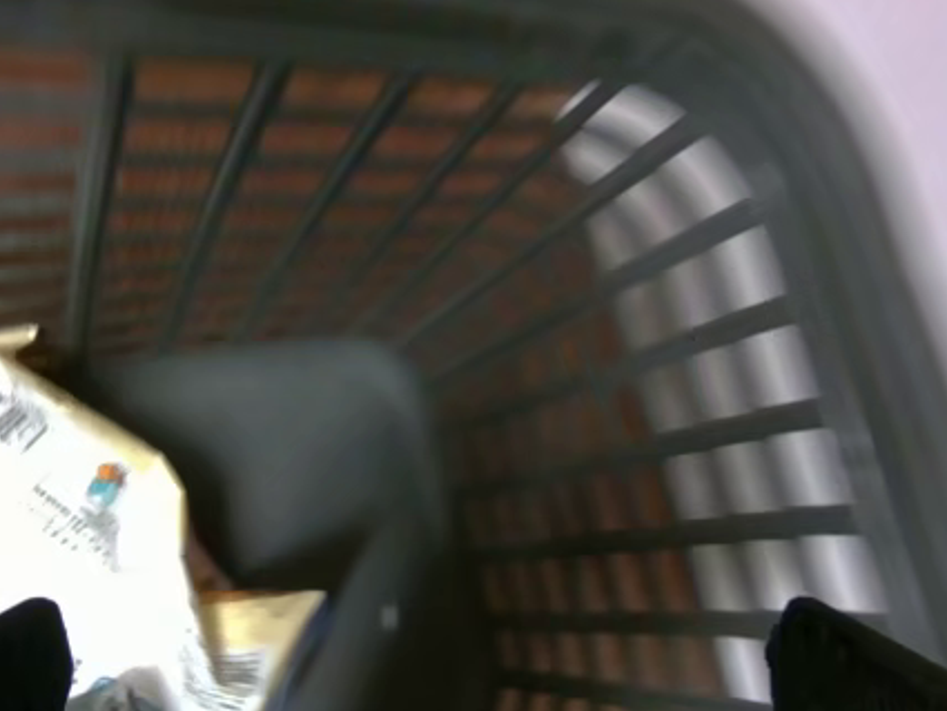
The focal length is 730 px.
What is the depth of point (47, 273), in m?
0.236
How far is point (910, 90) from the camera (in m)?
0.377
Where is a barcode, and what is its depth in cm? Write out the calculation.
Pixel: (3, 411)
Endpoints: (1, 444), (13, 392)
Size in pixels = √((13 − 1)² + (444 − 392)²) = 53 px
Actual size ≈ 1.9 cm
Depth = focal length × actual size ÷ size in pixels = 730 × 1.9 ÷ 53 = 26.2 cm
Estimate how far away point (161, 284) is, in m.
0.267
